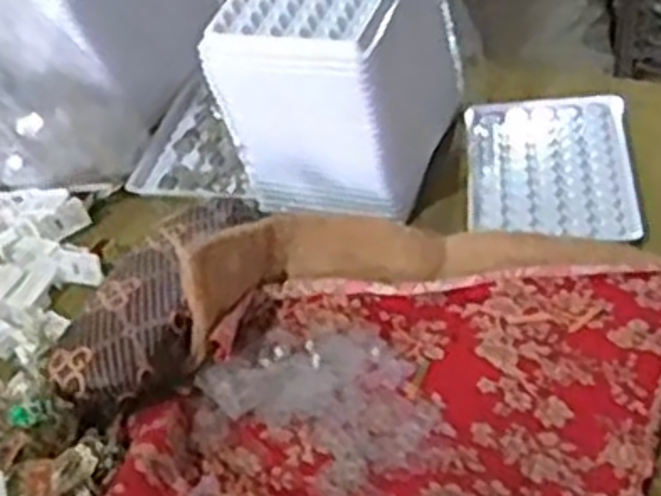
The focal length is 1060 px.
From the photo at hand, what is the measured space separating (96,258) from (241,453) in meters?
0.17

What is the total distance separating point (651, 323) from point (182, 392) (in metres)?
0.23

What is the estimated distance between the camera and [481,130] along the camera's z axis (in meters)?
0.65

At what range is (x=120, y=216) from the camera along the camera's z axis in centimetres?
69.0

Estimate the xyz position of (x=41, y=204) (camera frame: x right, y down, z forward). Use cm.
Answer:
(-17.3, -2.7, 65.6)

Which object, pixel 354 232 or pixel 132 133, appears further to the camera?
pixel 132 133

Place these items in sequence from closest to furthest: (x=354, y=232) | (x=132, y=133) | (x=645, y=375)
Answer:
(x=645, y=375) < (x=354, y=232) < (x=132, y=133)

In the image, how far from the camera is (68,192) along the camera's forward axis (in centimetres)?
66.0

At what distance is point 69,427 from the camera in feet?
1.76

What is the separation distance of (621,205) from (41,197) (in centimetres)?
34.7

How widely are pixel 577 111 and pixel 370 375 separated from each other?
238 mm

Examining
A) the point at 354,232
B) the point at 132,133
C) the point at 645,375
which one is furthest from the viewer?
the point at 132,133

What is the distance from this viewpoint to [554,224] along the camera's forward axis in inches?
23.44

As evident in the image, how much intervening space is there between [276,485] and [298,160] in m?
0.19

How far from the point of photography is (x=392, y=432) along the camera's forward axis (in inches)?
19.82

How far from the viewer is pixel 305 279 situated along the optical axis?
57.5 cm

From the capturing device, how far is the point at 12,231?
0.65 metres

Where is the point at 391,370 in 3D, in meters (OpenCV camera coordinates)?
(0.030, 0.060, 0.525)

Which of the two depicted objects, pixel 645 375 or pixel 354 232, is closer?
pixel 645 375

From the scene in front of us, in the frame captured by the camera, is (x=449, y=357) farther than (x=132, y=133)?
No

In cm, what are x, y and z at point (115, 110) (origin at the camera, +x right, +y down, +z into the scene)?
(-13.8, -8.9, 69.3)

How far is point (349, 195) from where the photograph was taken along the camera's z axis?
612 millimetres

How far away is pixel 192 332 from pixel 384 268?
0.11m
